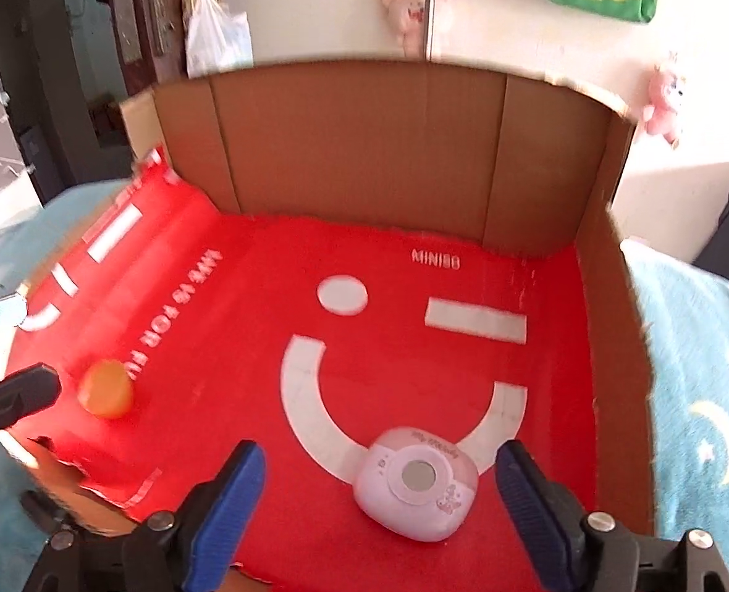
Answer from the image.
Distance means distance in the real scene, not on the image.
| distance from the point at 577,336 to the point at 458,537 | 12.9cm. |
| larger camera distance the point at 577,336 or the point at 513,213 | The point at 513,213. |
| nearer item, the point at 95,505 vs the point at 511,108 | The point at 95,505. |
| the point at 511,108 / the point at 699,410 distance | 23.2cm. |
